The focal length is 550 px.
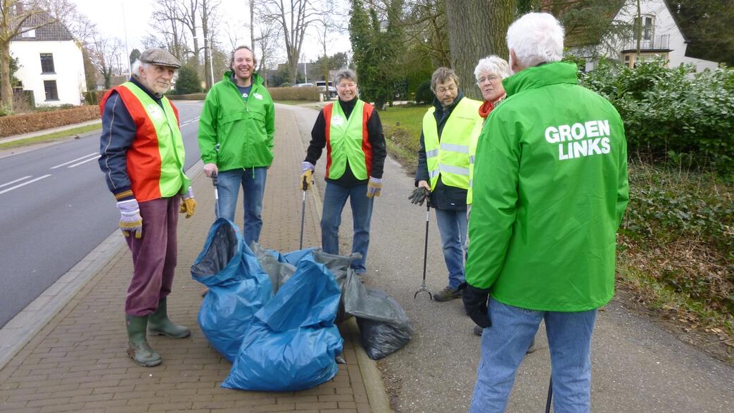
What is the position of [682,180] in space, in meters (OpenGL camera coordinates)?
(4.14, 0.34, -7.28)

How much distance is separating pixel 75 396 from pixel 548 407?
104 inches

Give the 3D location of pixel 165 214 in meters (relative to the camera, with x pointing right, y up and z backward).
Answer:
(-1.34, -0.06, -3.70)

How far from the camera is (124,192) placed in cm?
338

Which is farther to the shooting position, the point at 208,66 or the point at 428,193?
the point at 208,66

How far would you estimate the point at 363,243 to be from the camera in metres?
5.23

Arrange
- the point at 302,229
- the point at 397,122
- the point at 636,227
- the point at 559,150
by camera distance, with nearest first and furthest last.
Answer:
1. the point at 559,150
2. the point at 302,229
3. the point at 636,227
4. the point at 397,122

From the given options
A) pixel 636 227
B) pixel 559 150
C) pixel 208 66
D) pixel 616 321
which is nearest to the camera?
pixel 559 150

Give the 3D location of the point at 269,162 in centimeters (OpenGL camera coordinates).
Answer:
(-92, 41, -526)

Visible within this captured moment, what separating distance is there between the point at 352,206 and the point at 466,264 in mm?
2946

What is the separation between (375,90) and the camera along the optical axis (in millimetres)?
31198

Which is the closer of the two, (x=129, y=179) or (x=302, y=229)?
(x=129, y=179)

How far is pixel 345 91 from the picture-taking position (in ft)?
15.8

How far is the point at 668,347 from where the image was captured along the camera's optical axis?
390cm

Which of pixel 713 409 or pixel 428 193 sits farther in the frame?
pixel 428 193

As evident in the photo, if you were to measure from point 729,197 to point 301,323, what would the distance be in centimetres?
576

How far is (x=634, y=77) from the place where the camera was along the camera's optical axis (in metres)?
9.00

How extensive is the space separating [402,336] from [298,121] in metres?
25.4

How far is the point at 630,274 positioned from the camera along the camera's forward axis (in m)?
5.28

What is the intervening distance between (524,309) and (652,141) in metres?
6.90

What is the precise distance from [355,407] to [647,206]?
5.16m

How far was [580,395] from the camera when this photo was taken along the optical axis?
2417 millimetres

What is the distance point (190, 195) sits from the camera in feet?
13.3
